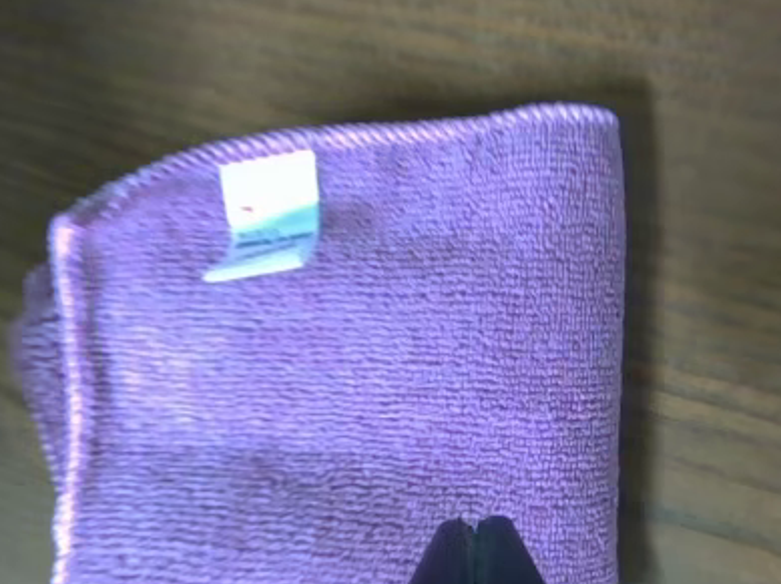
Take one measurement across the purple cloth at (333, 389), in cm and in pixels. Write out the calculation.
Actual span ≈ 15.1 cm
Edge pixels: (27, 391), (619, 389)
Span in the image = sqrt((619 - 27)^2 + (391 - 389)^2) = 592 px
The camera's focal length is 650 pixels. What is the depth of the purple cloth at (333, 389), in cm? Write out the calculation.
Distance from the camera = focal length * actual span / span in the image = 650 * 15.1 / 592 = 16.6 cm
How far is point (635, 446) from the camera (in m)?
0.165
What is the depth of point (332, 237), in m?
0.152
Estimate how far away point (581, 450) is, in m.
0.146
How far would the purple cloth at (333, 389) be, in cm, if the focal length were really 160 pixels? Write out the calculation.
Distance from the camera = focal length * actual span / span in the image = 160 * 15.1 / 592 = 4.1 cm
